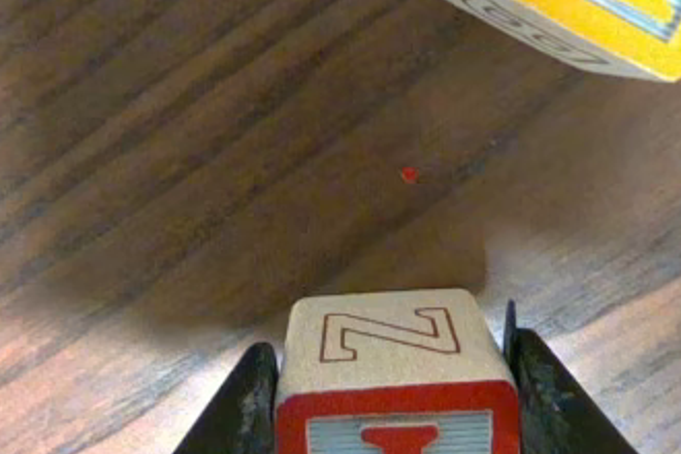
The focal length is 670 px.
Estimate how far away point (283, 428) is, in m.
0.08
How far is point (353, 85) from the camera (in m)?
0.11
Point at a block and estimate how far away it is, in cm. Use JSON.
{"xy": [397, 397], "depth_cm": 8.0}
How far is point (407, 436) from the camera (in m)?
0.08
